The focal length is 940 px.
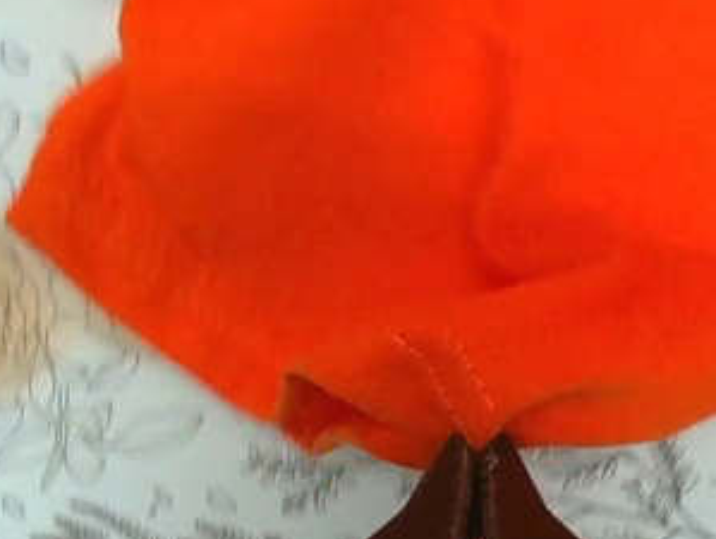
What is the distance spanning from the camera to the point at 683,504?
0.197 meters

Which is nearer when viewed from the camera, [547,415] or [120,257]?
[547,415]

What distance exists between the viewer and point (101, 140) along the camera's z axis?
193 millimetres

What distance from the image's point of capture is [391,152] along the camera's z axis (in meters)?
0.180

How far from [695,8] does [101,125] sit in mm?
116

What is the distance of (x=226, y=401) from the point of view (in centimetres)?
20.8

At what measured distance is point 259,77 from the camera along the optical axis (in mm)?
179

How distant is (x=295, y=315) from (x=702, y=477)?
9.4 centimetres

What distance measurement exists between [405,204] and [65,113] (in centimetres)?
6.9

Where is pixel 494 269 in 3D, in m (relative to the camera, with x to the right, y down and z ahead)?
(0.027, 0.000, 0.183)

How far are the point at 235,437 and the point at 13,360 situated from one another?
5.0cm

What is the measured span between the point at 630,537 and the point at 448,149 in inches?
3.74

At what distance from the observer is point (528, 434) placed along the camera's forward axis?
0.570 ft

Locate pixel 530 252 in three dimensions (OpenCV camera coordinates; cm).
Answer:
(3.3, -0.3, 17.9)

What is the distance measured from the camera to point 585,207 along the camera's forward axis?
0.176 meters

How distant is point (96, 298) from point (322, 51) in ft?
0.223

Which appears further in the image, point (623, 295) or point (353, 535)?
point (353, 535)

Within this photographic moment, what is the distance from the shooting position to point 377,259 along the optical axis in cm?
18.6

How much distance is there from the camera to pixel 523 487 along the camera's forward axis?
11.6 cm

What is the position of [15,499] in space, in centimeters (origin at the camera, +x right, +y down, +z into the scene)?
(-7.6, 5.2, 22.0)
